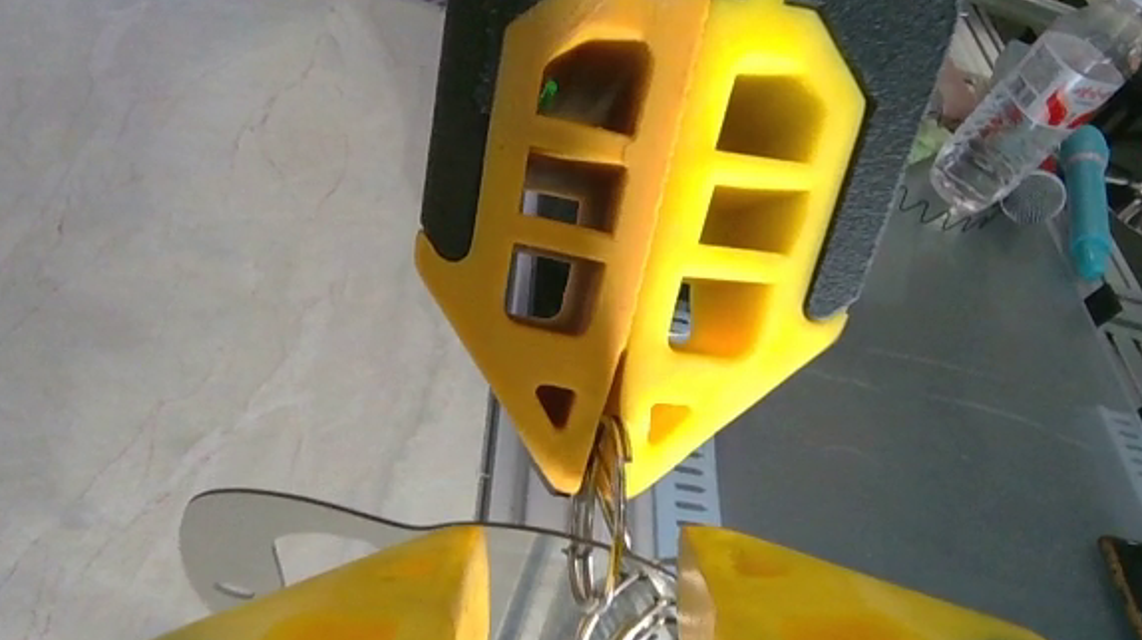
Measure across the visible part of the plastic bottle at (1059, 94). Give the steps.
Physical span ≈ 7.0 cm
Edge pixels: (1023, 57), (1084, 120)
Apparent span = sqrt((1084 - 1023)^2 + (120 - 57)^2) = 88 px
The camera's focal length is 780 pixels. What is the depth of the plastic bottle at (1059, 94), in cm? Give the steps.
Depth = focal length * physical span / apparent span = 780 * 7.0 / 88 = 62.0 cm
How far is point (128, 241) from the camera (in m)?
0.43
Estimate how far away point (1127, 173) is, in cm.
271.3
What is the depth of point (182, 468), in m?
0.36
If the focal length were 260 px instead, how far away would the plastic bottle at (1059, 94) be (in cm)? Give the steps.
Depth = focal length * physical span / apparent span = 260 * 7.0 / 88 = 20.7 cm
